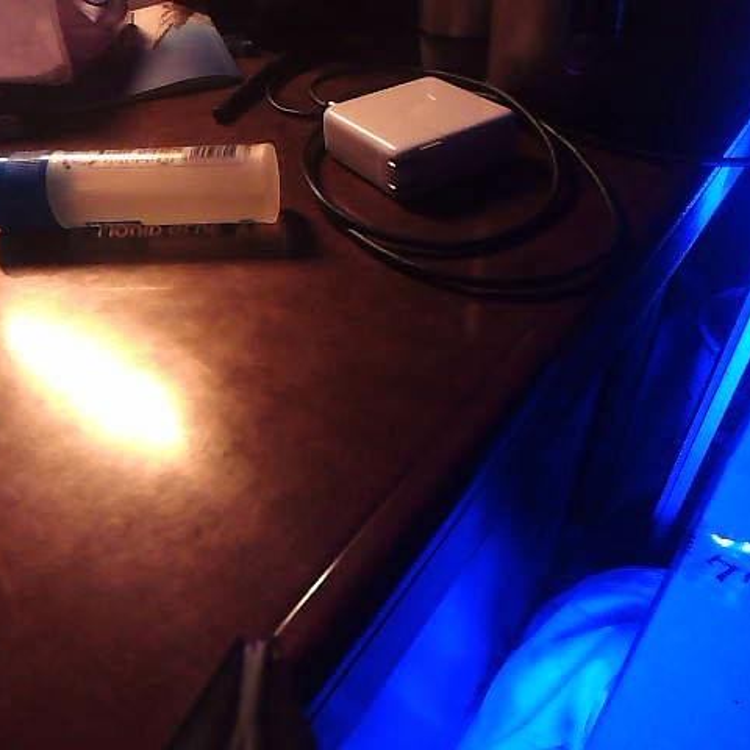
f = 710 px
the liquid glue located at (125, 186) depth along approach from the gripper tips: 28 centimetres.
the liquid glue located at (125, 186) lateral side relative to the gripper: Left.
